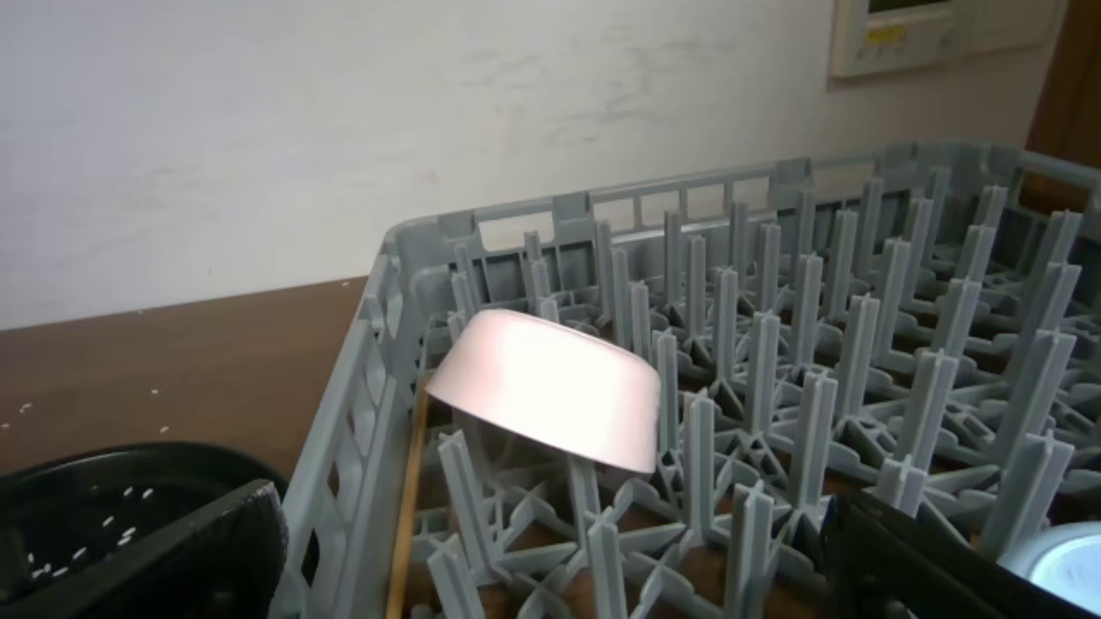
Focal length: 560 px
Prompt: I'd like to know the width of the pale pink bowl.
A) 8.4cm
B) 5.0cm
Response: B

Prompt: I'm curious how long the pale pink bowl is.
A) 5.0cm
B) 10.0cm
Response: B

